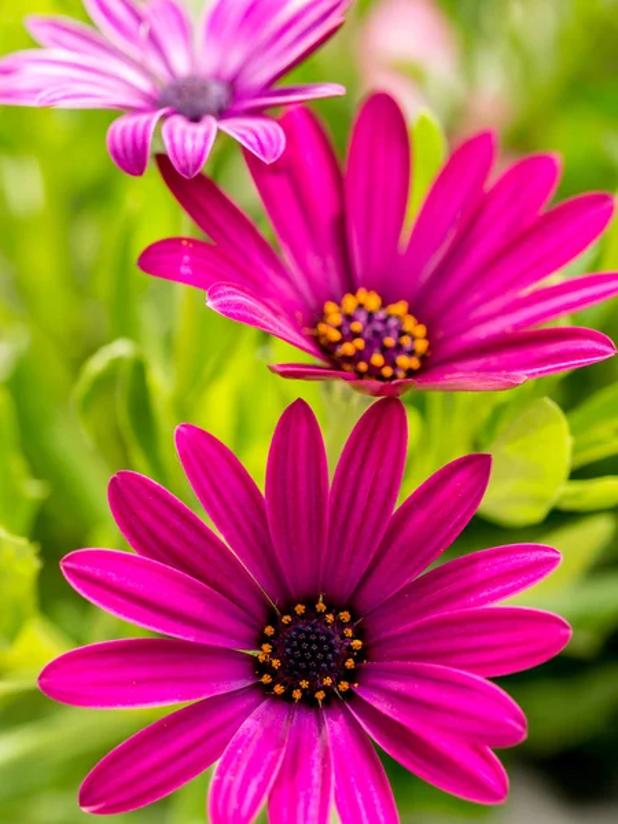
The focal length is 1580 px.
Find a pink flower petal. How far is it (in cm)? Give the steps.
Location: (143, 674)
Edge pixels: (39, 680), (250, 669)
Apparent size = sqrt((250 - 39)^2 + (680 - 669)^2) = 211 px
Actual size ≈ 2.2 cm
Distance = focal length * actual size / apparent size = 1580 * 2.2 / 211 = 16.5 cm
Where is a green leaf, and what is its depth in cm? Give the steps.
Location: (528, 466)
Edge pixels: (507, 525), (551, 401)
Apparent size = sqrt((551 - 507)^2 + (525 - 401)^2) = 132 px
Actual size ≈ 1.6 cm
Distance = focal length * actual size / apparent size = 1580 * 1.6 / 132 = 19.2 cm
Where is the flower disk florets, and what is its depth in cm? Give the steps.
Location: (372, 337)
Edge pixels: (322, 319), (427, 356)
Apparent size = sqrt((427 - 322)^2 + (356 - 319)^2) = 111 px
Actual size ≈ 1.4 cm
Distance = focal length * actual size / apparent size = 1580 * 1.4 / 111 = 19.9 cm
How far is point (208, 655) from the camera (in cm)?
17.6
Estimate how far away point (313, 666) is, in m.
0.183
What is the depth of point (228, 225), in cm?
18.7
